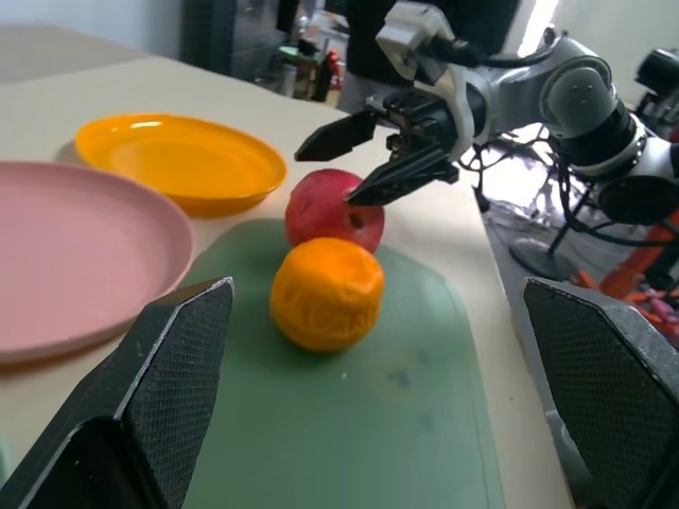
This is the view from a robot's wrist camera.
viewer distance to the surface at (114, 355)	6.5 centimetres.
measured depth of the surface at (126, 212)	32.1 centimetres.
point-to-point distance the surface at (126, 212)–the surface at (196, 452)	28.9 centimetres.
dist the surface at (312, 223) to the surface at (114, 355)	23.3 centimetres.
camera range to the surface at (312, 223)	29.4 centimetres.
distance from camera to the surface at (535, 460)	23.8 centimetres.
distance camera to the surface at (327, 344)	24.0 centimetres.
